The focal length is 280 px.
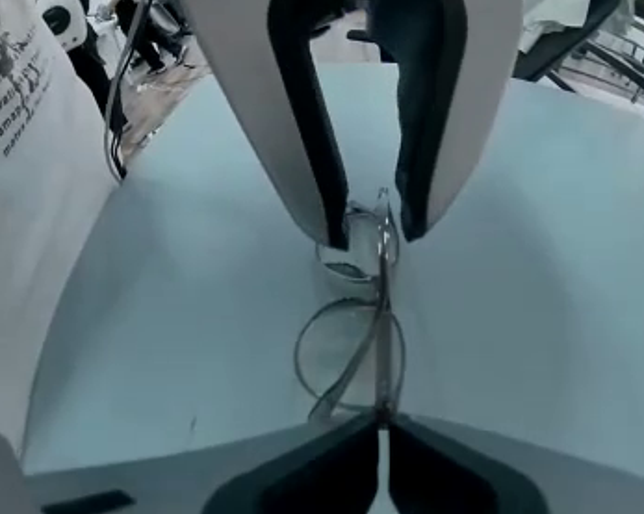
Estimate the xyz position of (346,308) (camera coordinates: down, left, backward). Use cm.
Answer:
(3.0, -1.3, -15.8)

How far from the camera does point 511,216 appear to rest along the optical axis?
18.3 centimetres

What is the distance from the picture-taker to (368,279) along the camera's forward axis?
0.166 metres

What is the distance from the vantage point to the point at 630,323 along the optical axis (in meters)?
0.117

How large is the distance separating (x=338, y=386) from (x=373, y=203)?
0.427 ft

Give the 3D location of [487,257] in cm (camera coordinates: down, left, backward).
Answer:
(-0.1, -10.9, -16.5)

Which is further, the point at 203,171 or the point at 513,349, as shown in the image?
the point at 203,171

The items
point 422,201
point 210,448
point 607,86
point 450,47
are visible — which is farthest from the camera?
point 607,86

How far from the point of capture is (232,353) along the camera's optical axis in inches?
6.05

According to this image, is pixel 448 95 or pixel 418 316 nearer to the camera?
pixel 448 95

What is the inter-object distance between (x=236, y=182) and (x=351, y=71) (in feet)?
0.817

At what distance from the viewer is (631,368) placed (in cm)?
10.1

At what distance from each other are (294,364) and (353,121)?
238 mm

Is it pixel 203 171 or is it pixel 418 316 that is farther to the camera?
pixel 203 171

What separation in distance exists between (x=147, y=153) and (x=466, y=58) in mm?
327

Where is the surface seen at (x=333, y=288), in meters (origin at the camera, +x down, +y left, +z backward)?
(0.019, -0.006, -0.167)

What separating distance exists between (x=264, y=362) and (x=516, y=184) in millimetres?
238

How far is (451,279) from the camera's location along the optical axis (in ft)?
0.524

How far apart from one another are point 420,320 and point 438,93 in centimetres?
11.5

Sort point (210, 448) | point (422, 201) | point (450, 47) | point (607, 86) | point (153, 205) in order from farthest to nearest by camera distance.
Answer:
point (607, 86) → point (153, 205) → point (210, 448) → point (422, 201) → point (450, 47)

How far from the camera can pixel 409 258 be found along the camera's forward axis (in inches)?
6.77

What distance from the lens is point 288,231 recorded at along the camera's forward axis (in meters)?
0.198

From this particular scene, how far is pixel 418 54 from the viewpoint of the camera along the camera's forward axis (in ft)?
0.274
